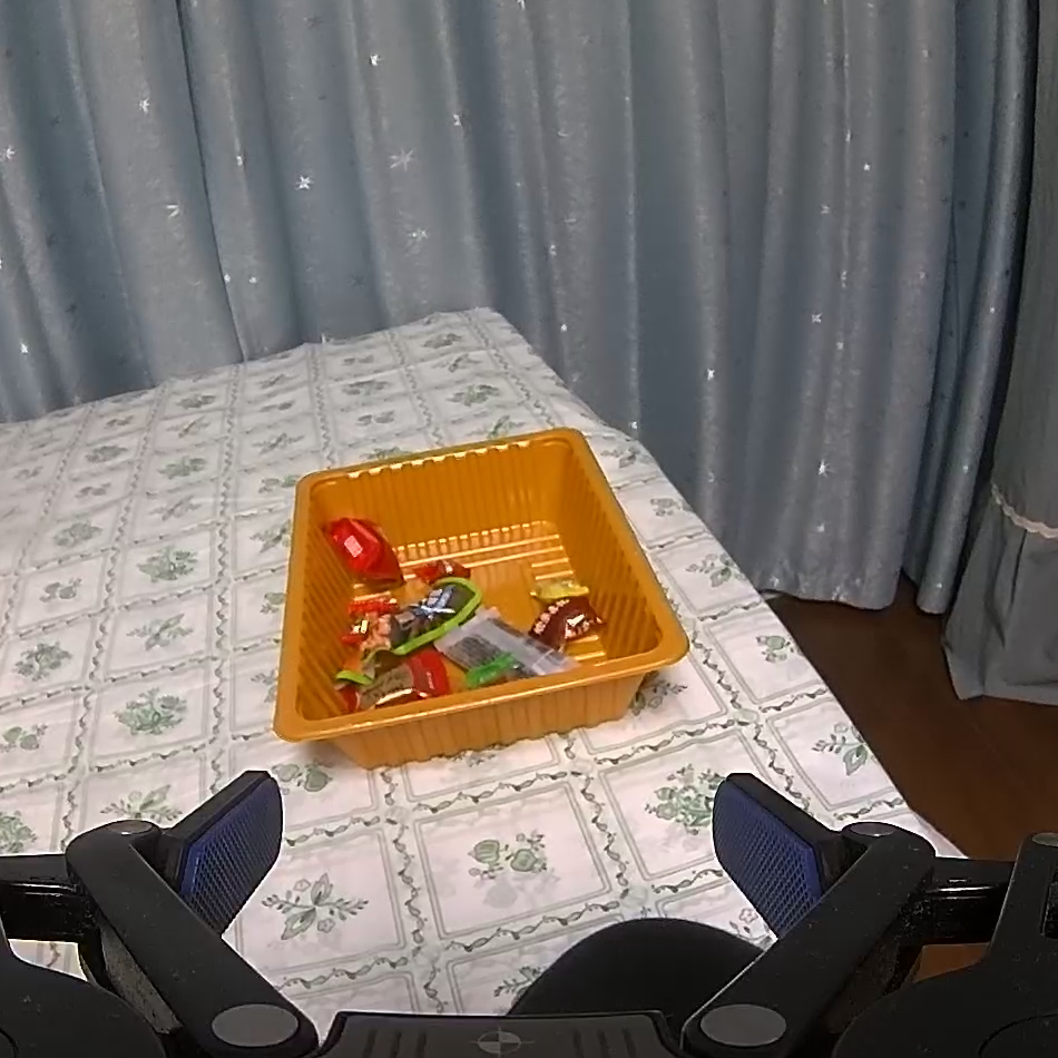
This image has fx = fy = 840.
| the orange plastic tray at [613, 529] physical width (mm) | 215 |
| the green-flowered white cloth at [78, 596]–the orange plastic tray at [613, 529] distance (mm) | 436 |
